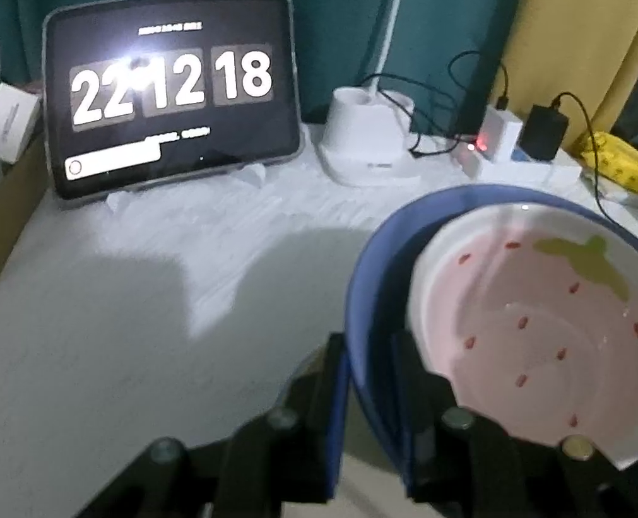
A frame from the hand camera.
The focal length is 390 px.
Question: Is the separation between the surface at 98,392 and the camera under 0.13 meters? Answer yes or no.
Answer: no

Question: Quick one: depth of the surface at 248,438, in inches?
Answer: Somewhere near 2.9 inches.

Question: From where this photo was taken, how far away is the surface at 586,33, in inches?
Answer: 13.3 inches or so.

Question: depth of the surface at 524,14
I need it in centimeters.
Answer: I'd say 34.2 centimeters.

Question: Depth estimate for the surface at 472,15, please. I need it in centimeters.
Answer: Close to 37.3 centimeters.

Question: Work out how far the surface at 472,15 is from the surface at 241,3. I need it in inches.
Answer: They're about 10.7 inches apart.

